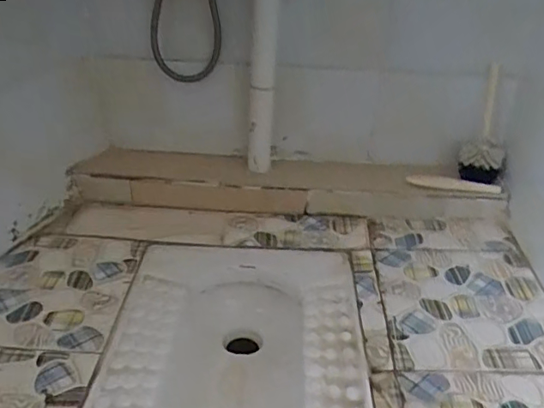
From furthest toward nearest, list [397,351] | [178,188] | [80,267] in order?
[178,188] → [80,267] → [397,351]

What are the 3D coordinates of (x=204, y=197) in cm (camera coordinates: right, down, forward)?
(-14.7, -1.4, 117.2)

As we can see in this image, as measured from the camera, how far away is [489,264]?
1069 mm

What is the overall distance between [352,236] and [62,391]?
647 millimetres

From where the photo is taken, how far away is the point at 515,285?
1.010 metres

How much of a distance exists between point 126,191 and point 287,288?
0.409m

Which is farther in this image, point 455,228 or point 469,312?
point 455,228

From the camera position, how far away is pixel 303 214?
4.041ft

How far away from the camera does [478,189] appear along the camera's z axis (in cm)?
120.4

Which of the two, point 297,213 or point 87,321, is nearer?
point 87,321

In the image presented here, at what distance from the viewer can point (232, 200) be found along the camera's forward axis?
1.186 meters

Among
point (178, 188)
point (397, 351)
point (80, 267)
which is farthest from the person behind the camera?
point (178, 188)

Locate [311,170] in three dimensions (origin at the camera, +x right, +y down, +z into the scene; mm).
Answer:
(92, -80, 1262)

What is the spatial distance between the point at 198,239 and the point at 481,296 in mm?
559

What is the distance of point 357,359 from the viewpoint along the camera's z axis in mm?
838

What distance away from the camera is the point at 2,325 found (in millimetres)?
847

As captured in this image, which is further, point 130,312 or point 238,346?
point 238,346

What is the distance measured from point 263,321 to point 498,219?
591 millimetres

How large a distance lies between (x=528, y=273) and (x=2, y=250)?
1007mm

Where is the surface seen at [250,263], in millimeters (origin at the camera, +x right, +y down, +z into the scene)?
(-43, 118, 1058)

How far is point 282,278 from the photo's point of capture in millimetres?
1038

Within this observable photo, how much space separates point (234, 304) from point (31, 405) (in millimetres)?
411

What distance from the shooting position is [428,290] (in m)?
0.995
